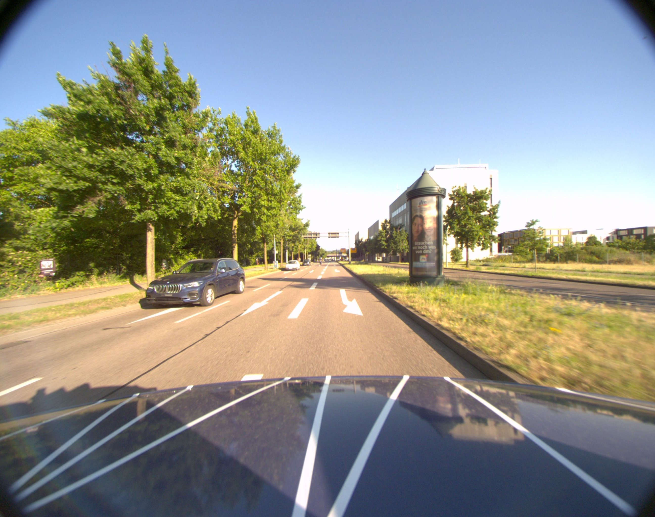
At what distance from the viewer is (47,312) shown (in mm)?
7941

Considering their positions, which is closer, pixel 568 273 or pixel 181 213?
pixel 181 213

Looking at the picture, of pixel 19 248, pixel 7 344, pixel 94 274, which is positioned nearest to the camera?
pixel 7 344

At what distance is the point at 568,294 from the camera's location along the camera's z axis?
10.1 m

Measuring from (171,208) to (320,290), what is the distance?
8006 mm

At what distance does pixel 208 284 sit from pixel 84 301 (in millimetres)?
6677

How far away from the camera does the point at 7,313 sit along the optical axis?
25.6 feet

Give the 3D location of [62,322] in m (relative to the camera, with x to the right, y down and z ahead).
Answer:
(-7.58, 1.76, 6.55)

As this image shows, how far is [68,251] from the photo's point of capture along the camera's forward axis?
13039 millimetres

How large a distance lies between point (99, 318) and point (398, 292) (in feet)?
32.3

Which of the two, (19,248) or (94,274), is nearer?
(19,248)

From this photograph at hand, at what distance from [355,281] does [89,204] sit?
529 inches

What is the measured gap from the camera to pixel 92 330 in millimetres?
6290

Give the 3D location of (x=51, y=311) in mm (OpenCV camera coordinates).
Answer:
(-9833, 1773, 8164)

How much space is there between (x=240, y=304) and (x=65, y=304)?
7.38 metres

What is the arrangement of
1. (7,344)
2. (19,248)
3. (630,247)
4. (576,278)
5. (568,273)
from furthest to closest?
(630,247)
(568,273)
(576,278)
(19,248)
(7,344)

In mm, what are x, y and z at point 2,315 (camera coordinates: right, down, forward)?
(-10667, 1788, 7529)

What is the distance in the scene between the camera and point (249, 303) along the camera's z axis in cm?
919

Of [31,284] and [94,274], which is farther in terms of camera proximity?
[94,274]

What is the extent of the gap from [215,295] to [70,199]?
5637mm

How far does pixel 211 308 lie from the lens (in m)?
8.38

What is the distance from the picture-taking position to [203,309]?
8.07m

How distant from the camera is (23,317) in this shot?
7.27 meters
